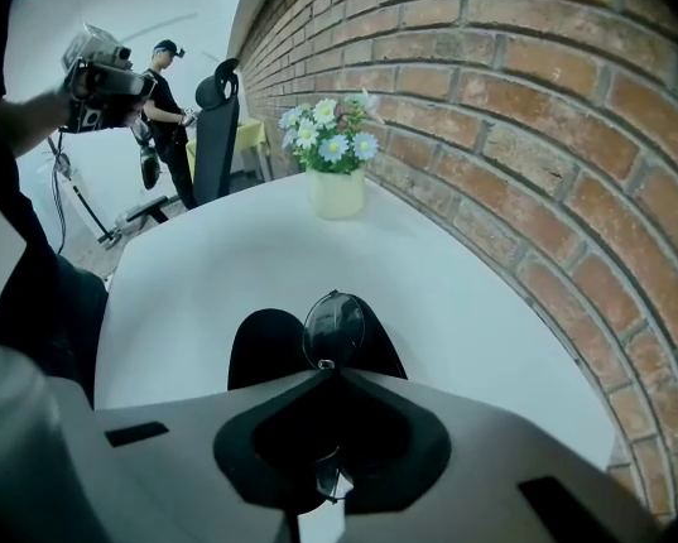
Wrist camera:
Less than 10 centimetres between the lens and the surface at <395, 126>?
No
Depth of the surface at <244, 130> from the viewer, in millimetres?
1174 millimetres
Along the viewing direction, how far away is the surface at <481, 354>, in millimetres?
176 millimetres
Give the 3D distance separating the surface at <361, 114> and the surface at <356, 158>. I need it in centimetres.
7.7 centimetres
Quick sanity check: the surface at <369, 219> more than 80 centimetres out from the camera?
No
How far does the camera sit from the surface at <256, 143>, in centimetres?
128.6 centimetres
